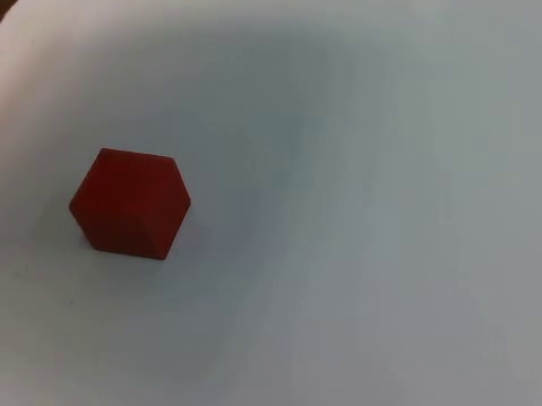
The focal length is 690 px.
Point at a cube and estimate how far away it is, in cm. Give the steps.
Pixel: (130, 204)
Opposite edges: (75, 195), (187, 212)
Size in the image = √((187 - 75)² + (212 - 195)²) = 113 px
Actual size ≈ 7.2 cm
Depth = focal length × actual size / size in the image = 690 × 7.2 / 113 = 44.0 cm
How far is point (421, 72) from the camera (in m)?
0.554
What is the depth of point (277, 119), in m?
0.529
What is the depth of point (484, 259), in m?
0.440
